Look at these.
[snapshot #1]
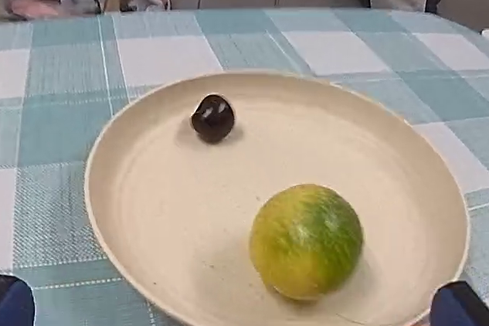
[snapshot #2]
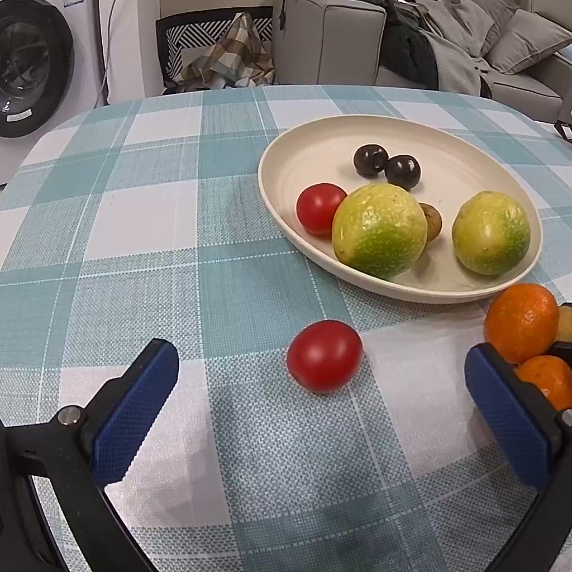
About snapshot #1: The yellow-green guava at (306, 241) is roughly 5 centimetres across.
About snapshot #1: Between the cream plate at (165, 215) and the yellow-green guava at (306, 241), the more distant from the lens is the cream plate.
